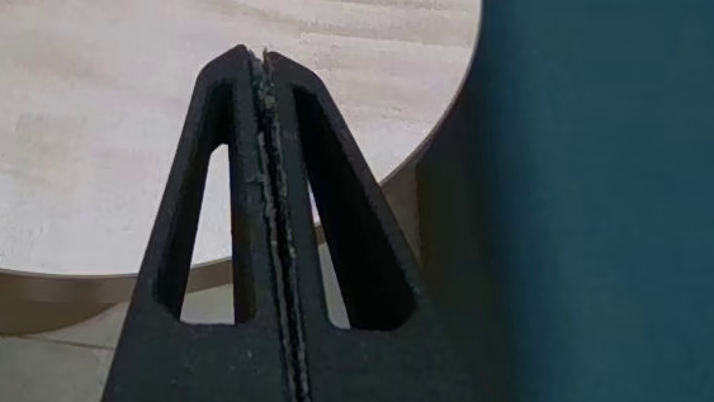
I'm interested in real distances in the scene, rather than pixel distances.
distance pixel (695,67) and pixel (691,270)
Straight line: 19.5cm.
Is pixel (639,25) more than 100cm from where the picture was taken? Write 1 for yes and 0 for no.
0
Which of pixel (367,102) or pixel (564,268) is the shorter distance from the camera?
pixel (367,102)
